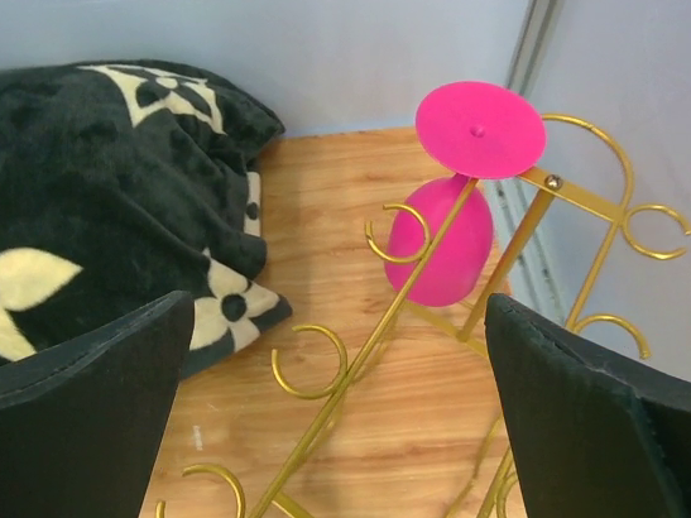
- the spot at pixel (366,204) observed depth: 669 millimeters
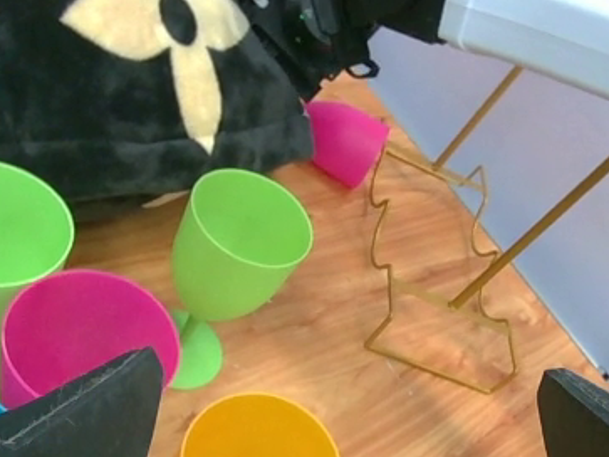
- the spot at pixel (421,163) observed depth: 902 millimeters
